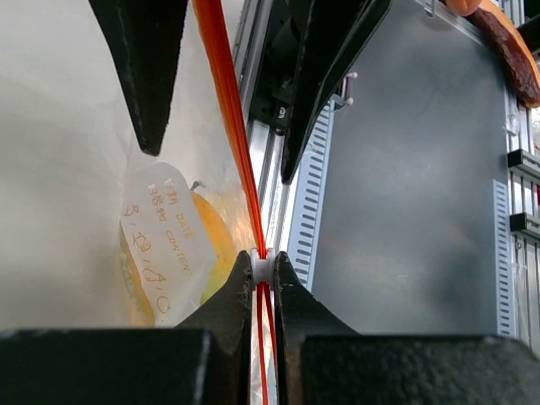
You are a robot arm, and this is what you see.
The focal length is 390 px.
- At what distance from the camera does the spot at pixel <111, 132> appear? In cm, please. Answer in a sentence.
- The spot at pixel <111, 132> has a depth from the camera of 39.5 cm.
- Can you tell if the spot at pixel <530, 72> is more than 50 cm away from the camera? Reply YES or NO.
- YES
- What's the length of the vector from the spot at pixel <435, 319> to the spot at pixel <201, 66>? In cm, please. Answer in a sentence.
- The real-world distance between the spot at pixel <435, 319> and the spot at pixel <201, 66> is approximately 45.0 cm.
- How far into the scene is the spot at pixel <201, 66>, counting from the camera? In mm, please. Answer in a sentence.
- Along the camera's viewing axis, the spot at pixel <201, 66> is 467 mm out.
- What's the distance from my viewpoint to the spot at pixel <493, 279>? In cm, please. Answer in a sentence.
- Measured from the camera, the spot at pixel <493, 279> is 61.2 cm away.
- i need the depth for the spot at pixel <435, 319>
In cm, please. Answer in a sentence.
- The estimated depth of the spot at pixel <435, 319> from the camera is 53.4 cm.
